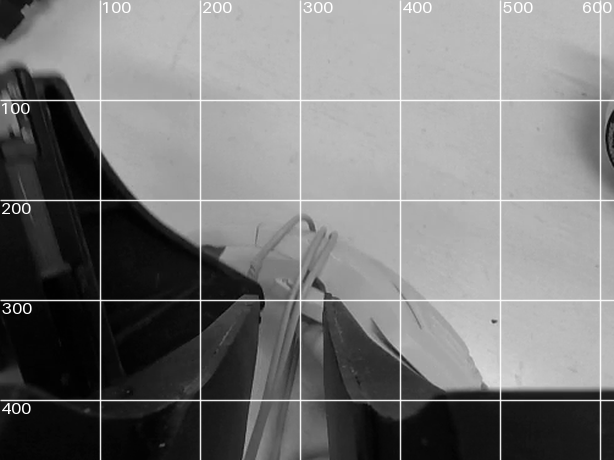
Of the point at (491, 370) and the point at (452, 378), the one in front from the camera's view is the point at (452, 378).
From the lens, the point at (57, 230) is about 11.9 centimeters away.
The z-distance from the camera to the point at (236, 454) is 10.6 centimeters.
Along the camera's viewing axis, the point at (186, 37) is 36.8 centimeters out.
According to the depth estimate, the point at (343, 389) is 8.1 centimeters from the camera.
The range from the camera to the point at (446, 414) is 3.7 centimeters.
